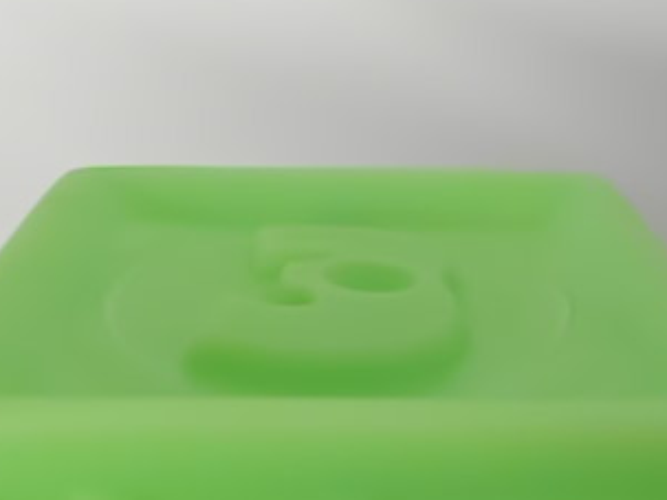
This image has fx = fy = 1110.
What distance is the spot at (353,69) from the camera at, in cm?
26.3 centimeters.
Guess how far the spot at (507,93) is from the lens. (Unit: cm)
26.3 centimeters.
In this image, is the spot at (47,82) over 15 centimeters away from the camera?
Yes.
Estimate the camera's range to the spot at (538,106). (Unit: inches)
10.4 inches.
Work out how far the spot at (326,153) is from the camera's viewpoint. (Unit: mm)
269 millimeters.
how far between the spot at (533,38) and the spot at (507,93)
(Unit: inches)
0.6 inches.
